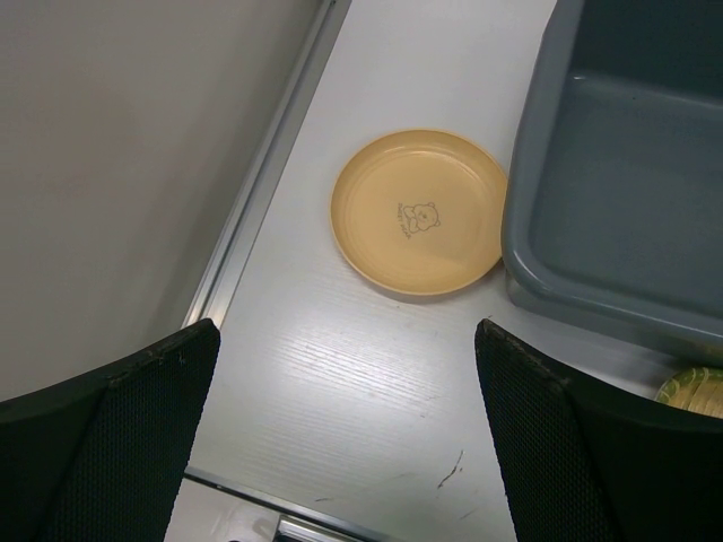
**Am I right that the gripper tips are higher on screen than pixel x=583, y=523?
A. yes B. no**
A

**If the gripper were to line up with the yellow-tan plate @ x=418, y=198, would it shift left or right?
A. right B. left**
A

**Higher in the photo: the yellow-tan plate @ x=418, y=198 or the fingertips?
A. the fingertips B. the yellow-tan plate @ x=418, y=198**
B

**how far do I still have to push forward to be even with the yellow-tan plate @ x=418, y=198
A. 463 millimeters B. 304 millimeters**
B

